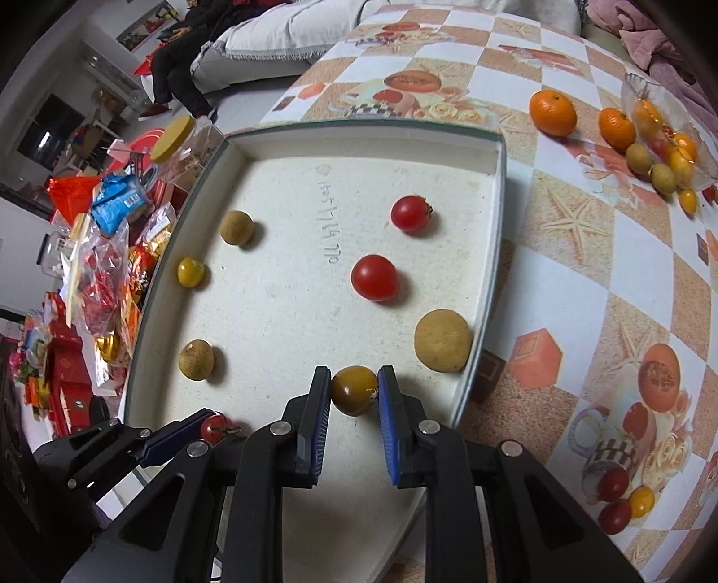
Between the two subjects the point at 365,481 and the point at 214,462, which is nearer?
the point at 214,462

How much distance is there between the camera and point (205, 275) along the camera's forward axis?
190 mm

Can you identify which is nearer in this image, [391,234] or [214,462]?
[214,462]

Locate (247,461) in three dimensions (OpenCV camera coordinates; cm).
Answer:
(-2.9, 4.3, 6.4)

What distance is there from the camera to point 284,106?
0.734 ft

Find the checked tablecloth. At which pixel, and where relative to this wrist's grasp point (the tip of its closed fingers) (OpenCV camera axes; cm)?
[561, 269], offset (11.5, -5.7, -0.9)

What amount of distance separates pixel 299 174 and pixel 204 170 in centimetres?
8.1

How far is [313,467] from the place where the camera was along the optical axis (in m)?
0.07

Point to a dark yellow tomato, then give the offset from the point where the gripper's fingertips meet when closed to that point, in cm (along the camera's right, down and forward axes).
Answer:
(354, 389), offset (0.0, -0.1, -1.5)

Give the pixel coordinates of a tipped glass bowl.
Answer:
(659,96)

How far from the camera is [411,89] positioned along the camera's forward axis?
18.1 cm

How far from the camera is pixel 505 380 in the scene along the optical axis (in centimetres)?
11.9

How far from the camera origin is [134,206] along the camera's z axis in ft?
1.36

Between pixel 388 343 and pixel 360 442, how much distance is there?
0.05m

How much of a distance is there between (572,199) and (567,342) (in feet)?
0.30

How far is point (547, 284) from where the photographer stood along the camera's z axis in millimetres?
122

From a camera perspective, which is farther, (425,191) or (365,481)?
(425,191)

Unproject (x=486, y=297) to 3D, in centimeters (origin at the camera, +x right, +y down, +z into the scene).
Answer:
(5.5, -0.4, 10.3)

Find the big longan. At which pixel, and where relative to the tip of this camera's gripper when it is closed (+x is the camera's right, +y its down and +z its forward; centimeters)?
[443,340], offset (3.6, -2.2, -2.0)

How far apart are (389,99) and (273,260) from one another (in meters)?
0.17

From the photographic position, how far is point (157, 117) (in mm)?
1117

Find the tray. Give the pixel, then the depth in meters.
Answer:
(359, 130), 0.150 meters
